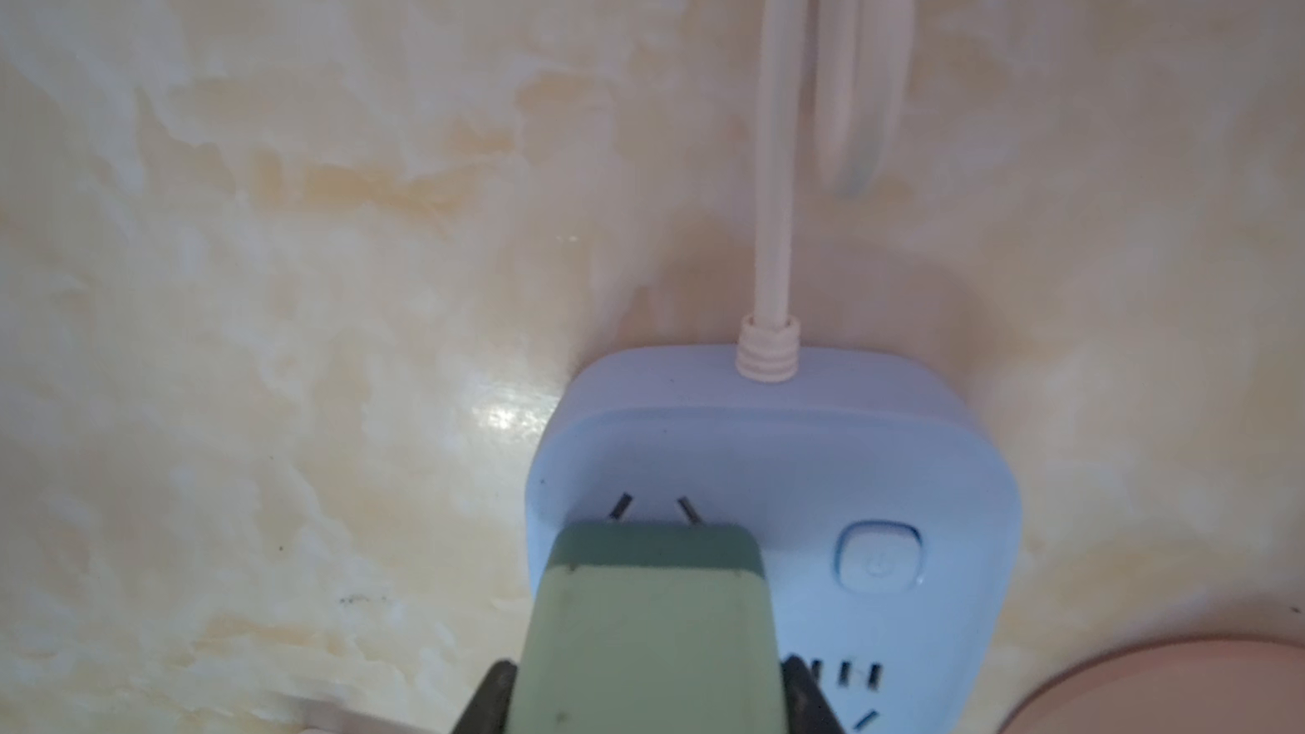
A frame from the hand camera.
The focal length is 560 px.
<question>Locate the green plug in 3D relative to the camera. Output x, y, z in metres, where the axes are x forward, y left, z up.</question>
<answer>(0.085, -0.001, -0.039)</answer>
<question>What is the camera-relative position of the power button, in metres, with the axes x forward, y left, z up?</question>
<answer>(0.110, -0.046, -0.035)</answer>
